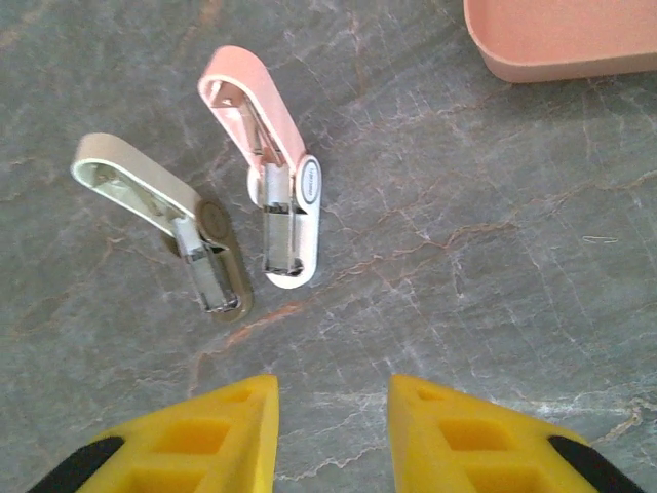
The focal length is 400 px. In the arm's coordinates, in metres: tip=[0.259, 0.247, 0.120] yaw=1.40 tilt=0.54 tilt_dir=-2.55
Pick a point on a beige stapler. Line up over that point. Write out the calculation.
Beige stapler: at (175, 221)
Going straight down, the gripper lands at: (418, 303)
Error right in the picture ≈ -0.119 m
Error up in the picture ≈ 0.038 m
Picture right, in the arm's axes = (cos(yaw), sin(yaw)) = (cos(1.40), sin(1.40)) = (0.170, 0.985)
Picture up, in the arm's axes = (-sin(yaw), cos(yaw)) = (-0.985, 0.170)
Move = error right × picture right + error up × picture up = -0.119 × (0.170, 0.985) + 0.038 × (-0.985, 0.170) = (-0.058, -0.111) m
New position = tip + move = (0.259, 0.247) + (-0.058, -0.111) = (0.201, 0.136) m
Length of the move = √((-0.058)² + (-0.111)²) = 0.125 m
Already lined up (within 0.02 m)? 0.125 ≥ 0.02, so no
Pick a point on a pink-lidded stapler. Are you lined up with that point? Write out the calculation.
Pink-lidded stapler: at (274, 180)
Going straight down, the gripper lands at: (418, 303)
Error right in the picture ≈ -0.064 m
Error up in the picture ≈ 0.058 m
Picture right, in the arm's axes = (cos(yaw), sin(yaw)) = (cos(1.40), sin(1.40)) = (0.170, 0.985)
Picture up, in the arm's axes = (-sin(yaw), cos(yaw)) = (-0.985, 0.170)
Move = error right × picture right + error up × picture up = -0.064 × (0.170, 0.985) + 0.058 × (-0.985, 0.170) = (-0.068, -0.053) m
New position = tip + move = (0.259, 0.247) + (-0.068, -0.053) = (0.191, 0.194) m
Length of the move = √((-0.068)² + (-0.053)²) = 0.086 m
Lined up (within 0.02 m)? 0.086 ≥ 0.02, so no
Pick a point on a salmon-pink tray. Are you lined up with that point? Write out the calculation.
Salmon-pink tray: at (559, 46)
Going straight down, the gripper lands at: (418, 303)
Error right in the picture ≈ 0.055 m
Error up in the picture ≈ 0.109 m
Picture right, in the arm's axes = (cos(yaw), sin(yaw)) = (cos(1.40), sin(1.40)) = (0.170, 0.985)
Picture up, in the arm's axes = (-sin(yaw), cos(yaw)) = (-0.985, 0.170)
Move = error right × picture right + error up × picture up = 0.055 × (0.170, 0.985) + 0.109 × (-0.985, 0.170) = (-0.098, 0.073) m
New position = tip + move = (0.259, 0.247) + (-0.098, 0.073) = (0.161, 0.320) m
Length of the move = √((-0.098)² + 0.073²) = 0.122 m
Lined up (within 0.02 m)? 0.122 ≥ 0.02, so no
